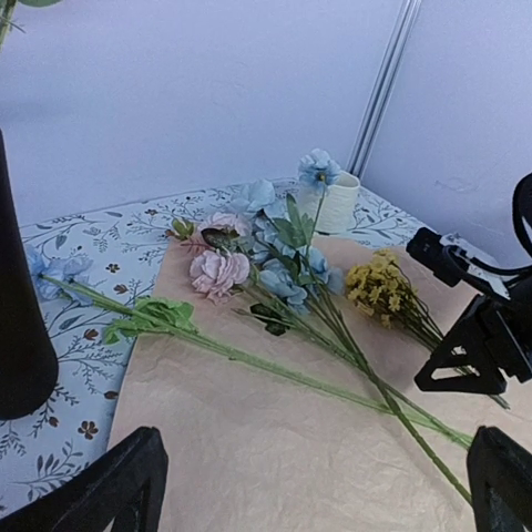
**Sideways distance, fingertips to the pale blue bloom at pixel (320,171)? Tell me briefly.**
For the pale blue bloom at pixel (320,171): 5 millimetres right.

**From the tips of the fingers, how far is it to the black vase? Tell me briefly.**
It's 232 millimetres.

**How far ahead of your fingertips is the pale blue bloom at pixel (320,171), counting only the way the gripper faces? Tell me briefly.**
Around 446 millimetres forward.

